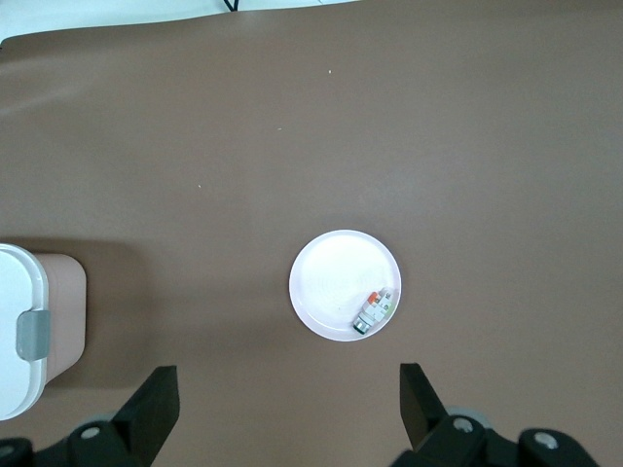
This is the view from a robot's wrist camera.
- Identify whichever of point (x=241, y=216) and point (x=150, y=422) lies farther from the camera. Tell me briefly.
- It's point (x=241, y=216).
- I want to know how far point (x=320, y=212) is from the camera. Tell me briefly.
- The camera is 63.6 cm from point (x=320, y=212).
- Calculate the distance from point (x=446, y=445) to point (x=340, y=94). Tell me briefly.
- approx 60.9 cm
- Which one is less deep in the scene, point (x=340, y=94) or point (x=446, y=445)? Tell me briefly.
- Going with point (x=446, y=445).
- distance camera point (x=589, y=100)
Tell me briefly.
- 61.9 cm.
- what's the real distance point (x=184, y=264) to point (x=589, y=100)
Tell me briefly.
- 73.2 cm or so.
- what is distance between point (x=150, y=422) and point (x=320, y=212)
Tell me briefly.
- Approximately 52.6 cm.
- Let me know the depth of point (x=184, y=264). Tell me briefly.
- It's roughly 64.4 cm from the lens.
